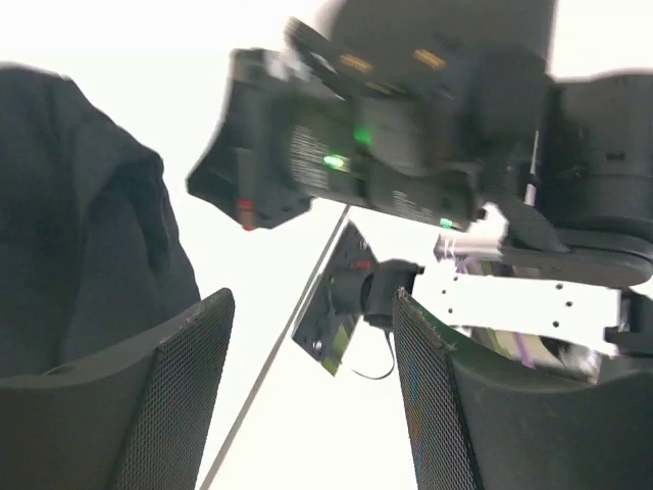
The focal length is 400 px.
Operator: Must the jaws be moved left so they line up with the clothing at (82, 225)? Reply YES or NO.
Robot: YES
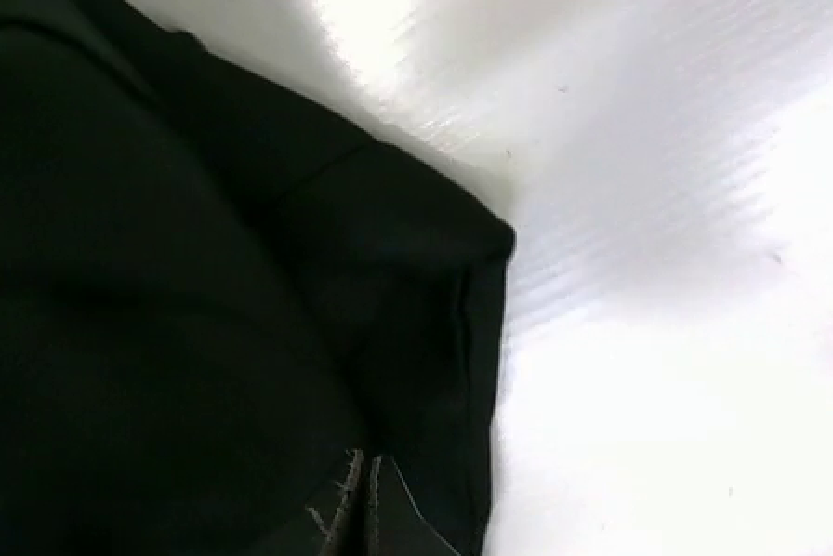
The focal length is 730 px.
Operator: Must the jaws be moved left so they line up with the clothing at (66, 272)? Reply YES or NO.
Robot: YES
